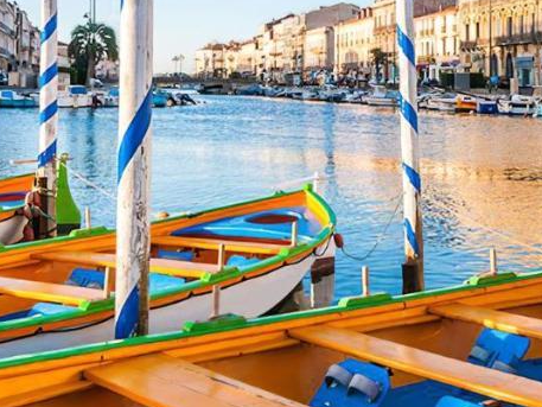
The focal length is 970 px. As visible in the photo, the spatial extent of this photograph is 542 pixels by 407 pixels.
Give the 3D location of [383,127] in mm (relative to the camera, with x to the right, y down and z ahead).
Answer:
(6464, -4353, 54940)

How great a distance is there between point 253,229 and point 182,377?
6120 millimetres

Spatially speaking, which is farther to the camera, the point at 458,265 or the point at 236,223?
the point at 458,265

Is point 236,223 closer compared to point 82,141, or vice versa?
point 236,223

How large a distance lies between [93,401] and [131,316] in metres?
1.21

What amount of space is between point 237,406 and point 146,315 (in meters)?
1.86

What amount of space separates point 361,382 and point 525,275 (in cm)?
264

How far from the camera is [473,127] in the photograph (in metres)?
51.3

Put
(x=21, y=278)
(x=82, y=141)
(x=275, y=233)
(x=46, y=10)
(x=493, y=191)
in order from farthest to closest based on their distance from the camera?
(x=82, y=141)
(x=493, y=191)
(x=46, y=10)
(x=275, y=233)
(x=21, y=278)

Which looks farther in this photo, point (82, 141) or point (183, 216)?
point (82, 141)

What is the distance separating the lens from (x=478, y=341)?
7179 millimetres

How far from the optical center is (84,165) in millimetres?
32483

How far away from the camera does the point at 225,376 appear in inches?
232

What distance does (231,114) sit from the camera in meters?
73.9

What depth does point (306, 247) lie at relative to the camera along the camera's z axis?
10.1 meters

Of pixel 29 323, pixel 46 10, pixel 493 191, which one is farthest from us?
pixel 493 191

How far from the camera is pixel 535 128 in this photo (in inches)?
1950

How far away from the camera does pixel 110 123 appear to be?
2387 inches

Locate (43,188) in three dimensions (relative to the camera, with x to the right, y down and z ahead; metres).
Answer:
(-3.06, -0.22, 13.24)

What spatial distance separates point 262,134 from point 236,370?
42725 millimetres

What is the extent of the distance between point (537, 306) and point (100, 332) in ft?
11.9

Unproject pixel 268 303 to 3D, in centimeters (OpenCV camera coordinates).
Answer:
(-2, 97, 951)

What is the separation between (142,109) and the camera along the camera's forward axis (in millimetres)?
6367
